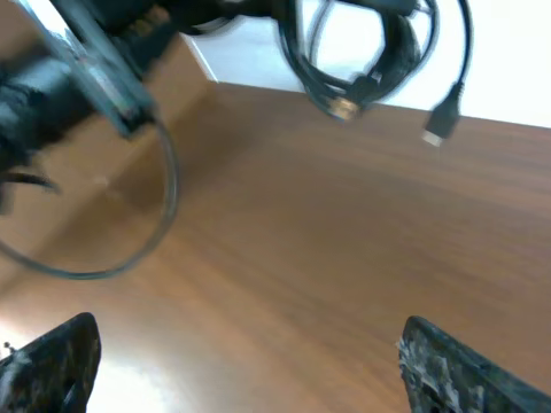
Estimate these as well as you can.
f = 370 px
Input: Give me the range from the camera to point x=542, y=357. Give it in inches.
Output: 14.8in.
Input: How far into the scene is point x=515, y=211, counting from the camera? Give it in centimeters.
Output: 47.8cm.
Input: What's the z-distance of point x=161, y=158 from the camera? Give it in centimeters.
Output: 89.9cm.
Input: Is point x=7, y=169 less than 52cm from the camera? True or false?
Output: True.
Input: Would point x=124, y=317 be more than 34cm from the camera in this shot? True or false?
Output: True.
